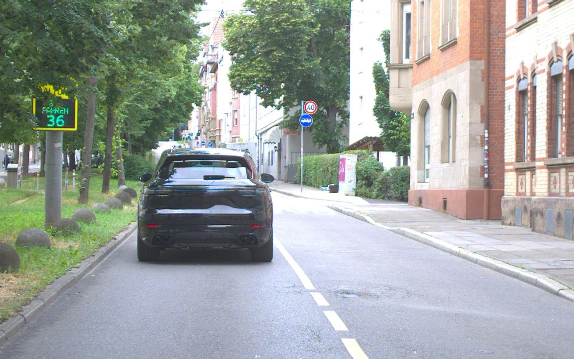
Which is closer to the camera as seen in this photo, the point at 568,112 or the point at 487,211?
the point at 568,112

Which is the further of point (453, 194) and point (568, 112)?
point (453, 194)

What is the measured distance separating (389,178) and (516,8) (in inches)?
939

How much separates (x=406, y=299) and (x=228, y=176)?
14.3ft

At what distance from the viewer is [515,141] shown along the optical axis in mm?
34960

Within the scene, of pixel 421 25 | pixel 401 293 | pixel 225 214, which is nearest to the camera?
pixel 401 293

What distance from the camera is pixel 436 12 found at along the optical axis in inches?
1692

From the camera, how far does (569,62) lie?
2626cm

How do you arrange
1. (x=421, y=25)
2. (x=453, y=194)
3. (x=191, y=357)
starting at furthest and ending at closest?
(x=421, y=25) > (x=453, y=194) > (x=191, y=357)

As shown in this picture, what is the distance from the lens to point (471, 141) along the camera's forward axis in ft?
119

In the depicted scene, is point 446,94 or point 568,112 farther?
point 446,94

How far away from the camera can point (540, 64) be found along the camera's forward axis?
29.7 meters

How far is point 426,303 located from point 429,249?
395 inches

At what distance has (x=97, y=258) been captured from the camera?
61.6 ft

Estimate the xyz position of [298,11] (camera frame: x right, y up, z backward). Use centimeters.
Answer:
(69, 969, -7872)

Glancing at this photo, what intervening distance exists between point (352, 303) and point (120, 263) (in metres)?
5.73

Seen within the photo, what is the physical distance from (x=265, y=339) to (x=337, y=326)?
1054mm

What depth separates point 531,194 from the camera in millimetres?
30332

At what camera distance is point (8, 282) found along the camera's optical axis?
14.6 m

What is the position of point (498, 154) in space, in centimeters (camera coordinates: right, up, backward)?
(546, 64, -3488)

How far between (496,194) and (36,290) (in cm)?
2231

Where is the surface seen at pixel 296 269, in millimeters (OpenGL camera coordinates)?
(134, -1234, -18640)

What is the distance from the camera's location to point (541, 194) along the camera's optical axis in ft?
96.7
